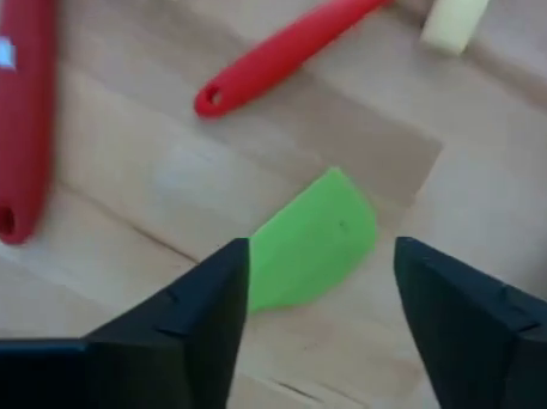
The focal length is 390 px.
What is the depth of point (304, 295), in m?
0.174
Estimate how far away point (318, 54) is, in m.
0.160
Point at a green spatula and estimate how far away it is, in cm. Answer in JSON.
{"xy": [311, 240], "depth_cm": 17.0}
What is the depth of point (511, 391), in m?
0.062
